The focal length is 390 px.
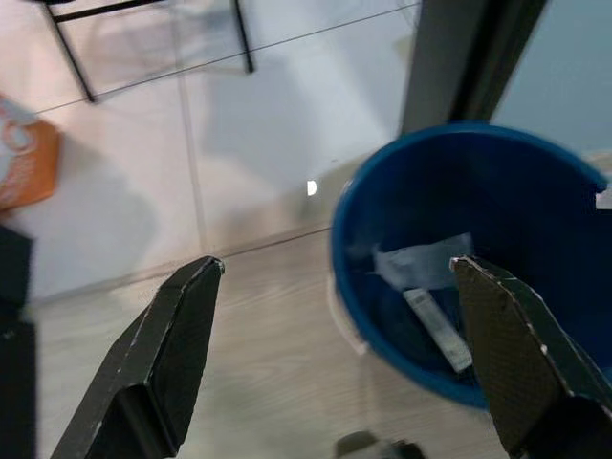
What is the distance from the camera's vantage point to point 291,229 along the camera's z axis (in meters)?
0.720

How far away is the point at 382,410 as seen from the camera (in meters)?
0.585

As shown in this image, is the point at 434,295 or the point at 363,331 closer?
the point at 363,331

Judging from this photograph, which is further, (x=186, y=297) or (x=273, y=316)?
(x=273, y=316)

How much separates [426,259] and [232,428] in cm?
39.7

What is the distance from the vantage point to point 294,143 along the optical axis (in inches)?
31.35

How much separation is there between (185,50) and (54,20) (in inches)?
10.18

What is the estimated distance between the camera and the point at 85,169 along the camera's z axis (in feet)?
2.672

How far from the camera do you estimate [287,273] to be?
0.685 m

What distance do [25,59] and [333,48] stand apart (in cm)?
75.3

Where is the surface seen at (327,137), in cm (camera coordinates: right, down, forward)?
(3.7, -19.2, 79.4)

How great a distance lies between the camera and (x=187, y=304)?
0.081 meters

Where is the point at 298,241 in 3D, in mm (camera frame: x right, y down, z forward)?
(-19, 20, 709)

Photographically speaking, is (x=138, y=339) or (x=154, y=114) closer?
(x=138, y=339)

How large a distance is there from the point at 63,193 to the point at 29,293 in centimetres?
21.0

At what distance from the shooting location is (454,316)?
1.929ft

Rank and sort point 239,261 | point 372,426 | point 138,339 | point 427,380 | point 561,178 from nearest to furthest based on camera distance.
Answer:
point 138,339 → point 427,380 → point 561,178 → point 372,426 → point 239,261

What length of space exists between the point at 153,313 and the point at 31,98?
1.074 m

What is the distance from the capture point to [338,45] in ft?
2.860

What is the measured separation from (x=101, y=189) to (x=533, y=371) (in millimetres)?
870

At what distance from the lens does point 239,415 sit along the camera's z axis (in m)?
0.602

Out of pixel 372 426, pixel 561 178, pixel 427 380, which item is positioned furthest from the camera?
pixel 372 426

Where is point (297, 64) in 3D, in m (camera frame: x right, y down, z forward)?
(-0.026, -0.372, 0.864)
